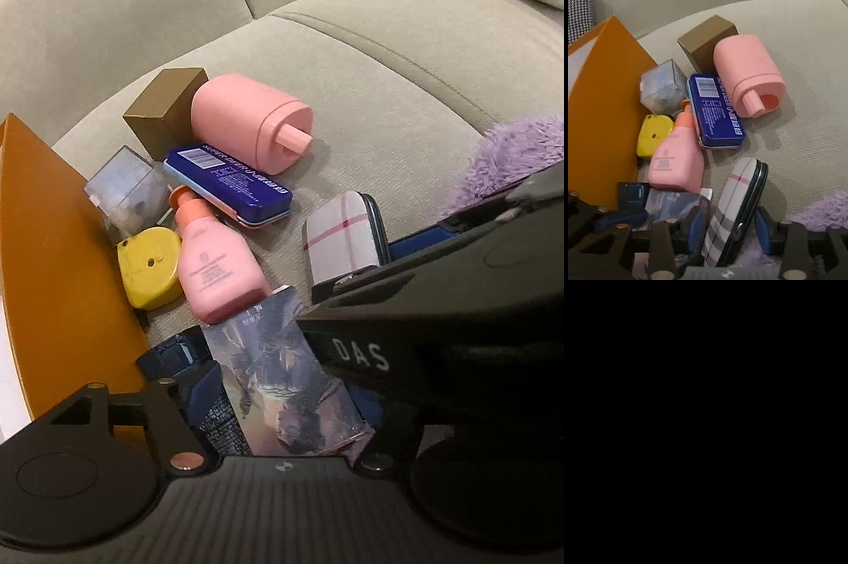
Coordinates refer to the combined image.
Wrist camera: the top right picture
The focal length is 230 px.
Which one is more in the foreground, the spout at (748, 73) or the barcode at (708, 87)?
the spout
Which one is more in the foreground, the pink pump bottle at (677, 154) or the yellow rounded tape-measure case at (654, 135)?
the pink pump bottle
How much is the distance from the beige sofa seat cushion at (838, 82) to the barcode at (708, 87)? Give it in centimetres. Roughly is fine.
14 cm
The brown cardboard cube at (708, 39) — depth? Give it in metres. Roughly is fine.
0.21 m
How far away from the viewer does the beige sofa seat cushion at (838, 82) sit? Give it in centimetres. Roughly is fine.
21 cm
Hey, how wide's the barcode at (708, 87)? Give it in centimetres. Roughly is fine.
2 cm
